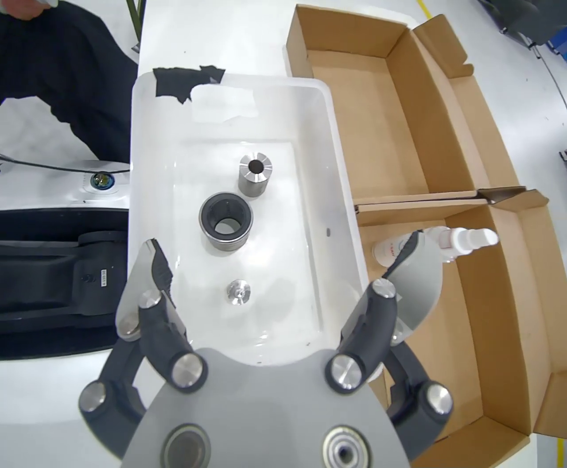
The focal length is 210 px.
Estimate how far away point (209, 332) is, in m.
0.241
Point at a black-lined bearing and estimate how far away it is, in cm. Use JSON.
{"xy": [225, 207], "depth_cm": 22.6}
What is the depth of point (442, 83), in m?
0.374
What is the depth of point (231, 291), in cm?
25.0
